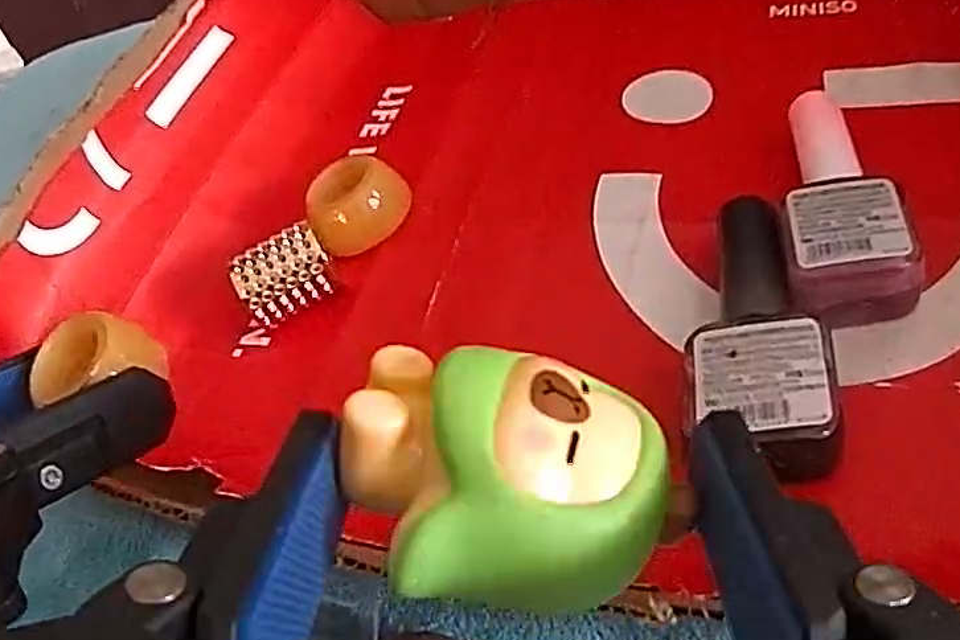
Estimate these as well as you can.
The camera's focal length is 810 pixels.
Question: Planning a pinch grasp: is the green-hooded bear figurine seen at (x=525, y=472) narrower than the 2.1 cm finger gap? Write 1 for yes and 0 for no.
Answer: 0

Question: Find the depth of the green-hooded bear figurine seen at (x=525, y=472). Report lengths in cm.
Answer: 9.7

